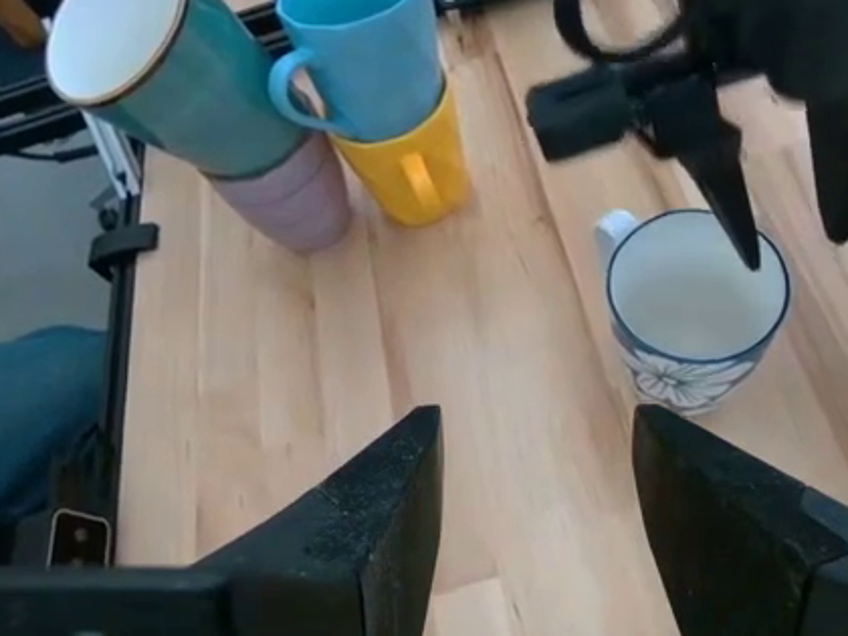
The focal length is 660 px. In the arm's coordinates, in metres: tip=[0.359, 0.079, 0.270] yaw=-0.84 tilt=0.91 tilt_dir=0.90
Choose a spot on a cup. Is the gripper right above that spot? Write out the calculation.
Cup: pixel (392, 47)
Going straight down, the gripper lands at: (609, 615)
Offset right in the picture ~ -0.086 m
Offset up in the picture ~ 0.277 m
Picture right, in the arm's axes = (cos(yaw), sin(yaw)) = (cos(-0.84), sin(-0.84)) = (0.667, -0.745)
Picture up, in the arm's axes = (-sin(yaw), cos(yaw)) = (0.745, 0.667)
Move = offset right * picture right + offset up * picture up = -0.086 * (0.667, -0.745) + 0.277 * (0.745, 0.667) = (0.149, 0.249) m
Target = tip + move = (0.359, 0.079) + (0.149, 0.249) = (0.508, 0.328) m
Distance to move = sqrt(0.149**2 + 0.249**2) = 0.290 m
Lined up (within 0.02 m)? 0.290 >= 0.02, so no
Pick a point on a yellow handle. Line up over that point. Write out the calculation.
Yellow handle: pixel (414, 164)
Going straight down, the gripper lands at: (609, 615)
Offset right in the picture ~ -0.093 m
Offset up in the picture ~ 0.254 m
Picture right, in the arm's axes = (cos(yaw), sin(yaw)) = (cos(-0.84), sin(-0.84)) = (0.667, -0.745)
Picture up, in the arm's axes = (-sin(yaw), cos(yaw)) = (0.745, 0.667)
Move = offset right * picture right + offset up * picture up = -0.093 * (0.667, -0.745) + 0.254 * (0.745, 0.667) = (0.127, 0.239) m
Target = tip + move = (0.359, 0.079) + (0.127, 0.239) = (0.486, 0.318) m
Distance to move = sqrt(0.127**2 + 0.239**2) = 0.271 m
Lined up before moving (within 0.02 m)? 0.271 >= 0.02, so no
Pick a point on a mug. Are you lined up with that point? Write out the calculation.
Mug: pixel (158, 63)
Going straight down, the gripper lands at: (609, 615)
Offset right in the picture ~ -0.183 m
Offset up in the picture ~ 0.224 m
Picture right, in the arm's axes = (cos(yaw), sin(yaw)) = (cos(-0.84), sin(-0.84)) = (0.667, -0.745)
Picture up, in the arm's axes = (-sin(yaw), cos(yaw)) = (0.745, 0.667)
Move = offset right * picture right + offset up * picture up = -0.183 * (0.667, -0.745) + 0.224 * (0.745, 0.667) = (0.045, 0.286) m
Target = tip + move = (0.359, 0.079) + (0.045, 0.286) = (0.404, 0.365) m
Distance to move = sqrt(0.045**2 + 0.286**2) = 0.290 m
Lined up (within 0.02 m)? 0.290 >= 0.02, so no
